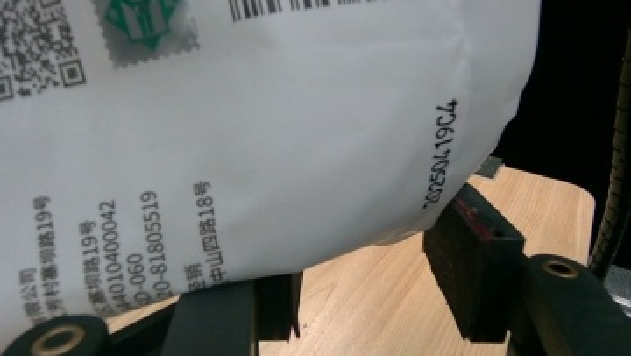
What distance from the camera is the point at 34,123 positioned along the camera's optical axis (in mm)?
65

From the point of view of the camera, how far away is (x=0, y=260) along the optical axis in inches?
2.59

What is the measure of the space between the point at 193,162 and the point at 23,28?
0.035 metres

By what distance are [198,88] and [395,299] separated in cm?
20.2

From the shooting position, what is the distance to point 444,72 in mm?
62

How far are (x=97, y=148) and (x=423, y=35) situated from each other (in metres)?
0.057

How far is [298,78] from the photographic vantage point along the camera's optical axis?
0.199 feet

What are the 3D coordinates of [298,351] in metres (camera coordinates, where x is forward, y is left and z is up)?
(0.200, 0.009, -0.092)

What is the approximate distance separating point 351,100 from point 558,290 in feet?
0.154

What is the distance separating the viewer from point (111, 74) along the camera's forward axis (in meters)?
0.064

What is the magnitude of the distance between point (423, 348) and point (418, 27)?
0.187 m

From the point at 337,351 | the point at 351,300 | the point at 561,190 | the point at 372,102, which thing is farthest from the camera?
the point at 561,190

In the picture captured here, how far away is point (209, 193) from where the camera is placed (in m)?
0.064

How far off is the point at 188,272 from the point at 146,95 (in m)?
0.031

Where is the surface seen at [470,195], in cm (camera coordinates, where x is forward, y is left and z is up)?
(8.7, -3.6, -0.4)

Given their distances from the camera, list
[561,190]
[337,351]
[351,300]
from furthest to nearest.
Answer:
[561,190], [351,300], [337,351]

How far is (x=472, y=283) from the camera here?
0.240 ft

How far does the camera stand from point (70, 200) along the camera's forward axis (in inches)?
2.59

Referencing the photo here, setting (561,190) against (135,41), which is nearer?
(135,41)

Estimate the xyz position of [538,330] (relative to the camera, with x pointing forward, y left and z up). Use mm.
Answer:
(61, -37, -25)

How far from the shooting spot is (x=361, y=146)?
0.204 ft

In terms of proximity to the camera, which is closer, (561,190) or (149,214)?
(149,214)
